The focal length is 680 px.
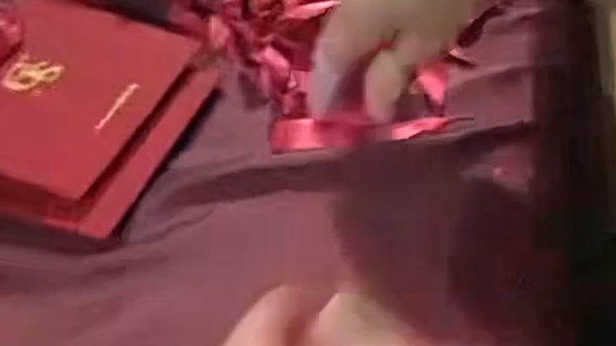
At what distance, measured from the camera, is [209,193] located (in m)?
0.443

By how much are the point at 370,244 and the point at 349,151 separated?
0.062 m

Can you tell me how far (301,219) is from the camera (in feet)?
1.439

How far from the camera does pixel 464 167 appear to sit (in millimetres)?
424

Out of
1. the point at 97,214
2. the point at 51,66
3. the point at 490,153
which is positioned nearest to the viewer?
the point at 490,153

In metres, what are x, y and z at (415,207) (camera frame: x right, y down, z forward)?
(0.070, 0.023, 0.436)

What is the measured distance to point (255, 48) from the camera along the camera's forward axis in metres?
0.517

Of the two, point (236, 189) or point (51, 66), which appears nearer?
point (236, 189)

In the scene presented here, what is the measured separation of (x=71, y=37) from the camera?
518 millimetres

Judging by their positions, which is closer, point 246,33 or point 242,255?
point 242,255

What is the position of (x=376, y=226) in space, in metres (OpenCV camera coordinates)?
(0.045, 0.034, 0.439)

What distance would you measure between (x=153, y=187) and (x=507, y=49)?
10.06 inches

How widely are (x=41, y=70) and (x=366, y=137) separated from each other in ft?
0.767

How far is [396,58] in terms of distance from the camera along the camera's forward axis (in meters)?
0.372

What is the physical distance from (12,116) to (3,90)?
2.0 centimetres

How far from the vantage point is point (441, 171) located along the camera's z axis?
426 millimetres

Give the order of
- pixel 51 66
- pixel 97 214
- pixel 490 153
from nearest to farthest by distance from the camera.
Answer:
pixel 490 153, pixel 97 214, pixel 51 66

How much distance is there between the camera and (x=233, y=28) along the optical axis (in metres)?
0.515

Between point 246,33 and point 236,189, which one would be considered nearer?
point 236,189

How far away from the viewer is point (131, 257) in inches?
17.18

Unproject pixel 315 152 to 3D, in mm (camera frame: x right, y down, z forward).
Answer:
(6, -14, 437)

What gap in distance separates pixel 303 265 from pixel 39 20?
0.265 metres

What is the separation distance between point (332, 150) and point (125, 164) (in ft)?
0.457
